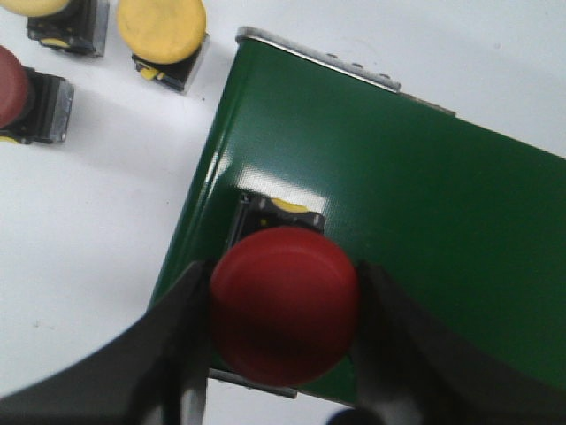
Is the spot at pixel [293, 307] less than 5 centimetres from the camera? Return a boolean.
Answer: False
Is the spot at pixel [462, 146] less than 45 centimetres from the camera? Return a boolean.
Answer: True
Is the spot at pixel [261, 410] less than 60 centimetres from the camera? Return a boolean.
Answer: True
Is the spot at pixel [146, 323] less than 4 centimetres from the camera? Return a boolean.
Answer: False
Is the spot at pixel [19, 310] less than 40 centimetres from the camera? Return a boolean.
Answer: True
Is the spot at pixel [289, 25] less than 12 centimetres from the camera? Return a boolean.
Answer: False
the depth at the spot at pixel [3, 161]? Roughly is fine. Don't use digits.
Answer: Twenty-five centimetres.
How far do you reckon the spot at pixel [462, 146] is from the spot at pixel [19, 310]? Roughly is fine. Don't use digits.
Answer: Twenty-six centimetres.
